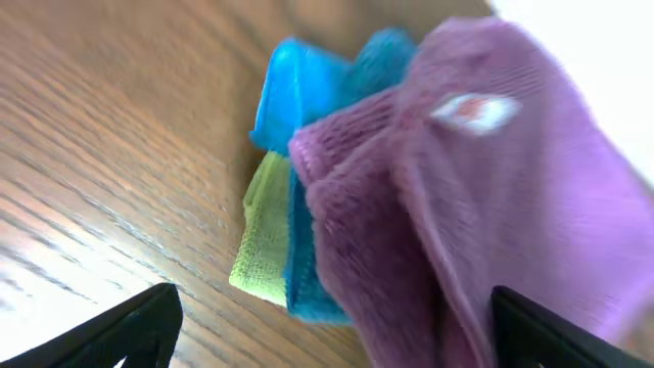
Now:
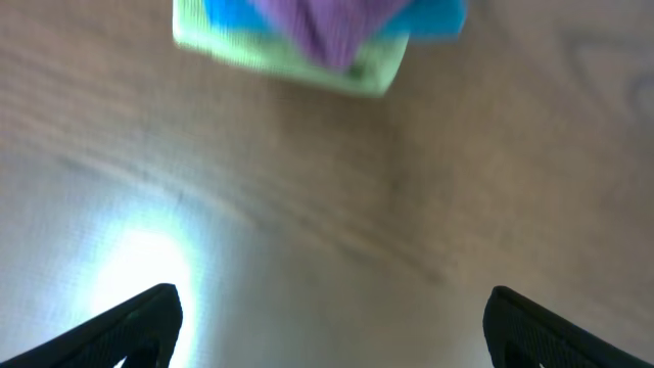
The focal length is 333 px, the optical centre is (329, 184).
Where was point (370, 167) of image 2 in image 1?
out of view
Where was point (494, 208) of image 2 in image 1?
out of view
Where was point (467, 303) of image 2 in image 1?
out of view
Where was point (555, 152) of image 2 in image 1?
out of view
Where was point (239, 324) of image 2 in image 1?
out of view
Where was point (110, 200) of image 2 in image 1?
out of view
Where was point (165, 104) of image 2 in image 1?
[182, 334]
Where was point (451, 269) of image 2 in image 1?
out of view
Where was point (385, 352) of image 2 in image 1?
out of view
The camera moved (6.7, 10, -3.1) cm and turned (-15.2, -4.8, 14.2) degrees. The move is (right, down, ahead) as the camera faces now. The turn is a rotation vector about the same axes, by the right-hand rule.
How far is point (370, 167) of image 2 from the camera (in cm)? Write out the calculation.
In image 1: out of view, so can't triangulate
Depth by eye ≈ 27.2 cm
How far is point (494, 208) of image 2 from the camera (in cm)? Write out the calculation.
In image 1: out of view, so can't triangulate
Depth by eye ≈ 30.8 cm
